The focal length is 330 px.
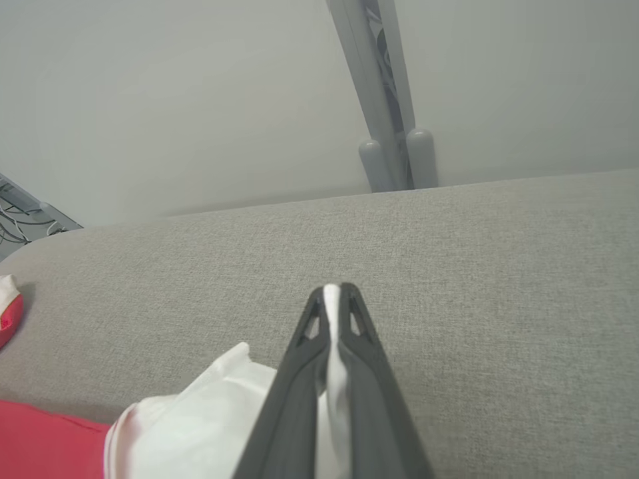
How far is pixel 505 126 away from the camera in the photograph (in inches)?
16.77

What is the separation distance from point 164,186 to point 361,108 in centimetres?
45.9

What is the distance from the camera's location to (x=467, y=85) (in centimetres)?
39.6

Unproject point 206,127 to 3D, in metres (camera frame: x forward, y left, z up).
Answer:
(0.539, 0.185, 0.183)

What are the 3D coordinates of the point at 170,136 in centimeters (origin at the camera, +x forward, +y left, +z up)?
(57.5, 25.8, 17.9)

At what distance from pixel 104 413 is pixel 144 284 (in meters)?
0.121

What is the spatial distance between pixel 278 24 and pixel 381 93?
15.2 cm

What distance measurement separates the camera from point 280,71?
0.436 metres

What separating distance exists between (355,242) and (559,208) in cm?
15.1

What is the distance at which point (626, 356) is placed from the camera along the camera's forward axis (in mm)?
161

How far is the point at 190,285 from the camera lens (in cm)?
29.9

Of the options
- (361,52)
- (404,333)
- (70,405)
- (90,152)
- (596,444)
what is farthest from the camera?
(90,152)

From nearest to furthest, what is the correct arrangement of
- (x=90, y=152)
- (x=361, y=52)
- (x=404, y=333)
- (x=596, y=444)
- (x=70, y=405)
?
(x=596, y=444) → (x=404, y=333) → (x=70, y=405) → (x=361, y=52) → (x=90, y=152)

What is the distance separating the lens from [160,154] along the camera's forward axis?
617 mm

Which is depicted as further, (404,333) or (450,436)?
(404,333)

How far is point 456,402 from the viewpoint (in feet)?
0.562

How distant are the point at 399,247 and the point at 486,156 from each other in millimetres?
309

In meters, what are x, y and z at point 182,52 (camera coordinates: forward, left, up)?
(0.447, 0.186, 0.255)

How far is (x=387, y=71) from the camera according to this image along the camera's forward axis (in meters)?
0.409

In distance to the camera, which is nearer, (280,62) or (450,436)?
(450,436)

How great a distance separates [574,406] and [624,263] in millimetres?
99

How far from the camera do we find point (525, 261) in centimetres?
21.3

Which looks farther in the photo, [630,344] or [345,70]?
[345,70]
